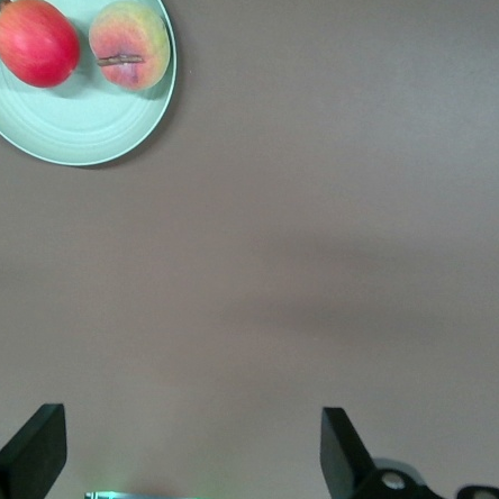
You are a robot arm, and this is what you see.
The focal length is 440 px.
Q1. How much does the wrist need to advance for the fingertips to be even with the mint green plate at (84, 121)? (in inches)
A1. 13.7

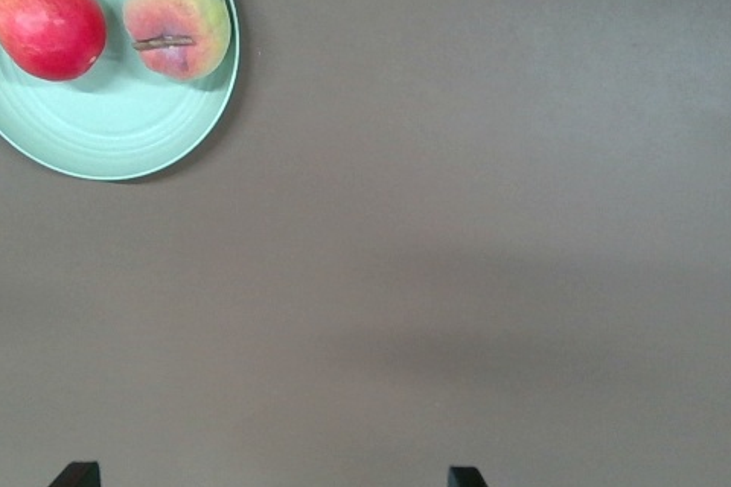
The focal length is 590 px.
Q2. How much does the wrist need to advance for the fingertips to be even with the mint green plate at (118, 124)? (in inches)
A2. 13.9

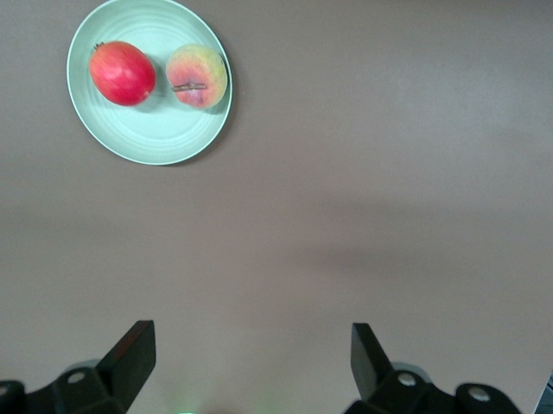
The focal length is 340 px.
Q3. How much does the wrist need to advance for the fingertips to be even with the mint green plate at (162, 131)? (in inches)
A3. 13.9

